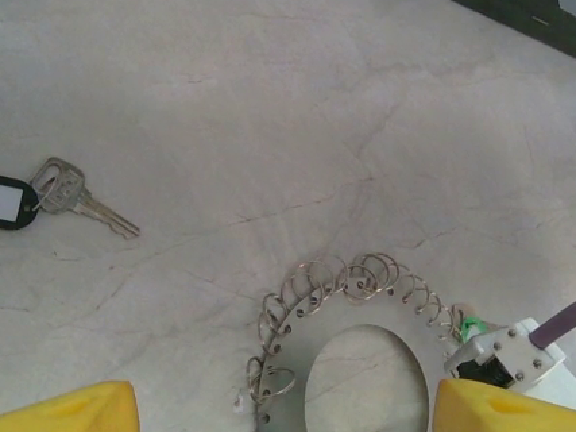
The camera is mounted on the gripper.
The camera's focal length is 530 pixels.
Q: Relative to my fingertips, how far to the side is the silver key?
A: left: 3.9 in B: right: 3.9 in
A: A: left: 3.9 in
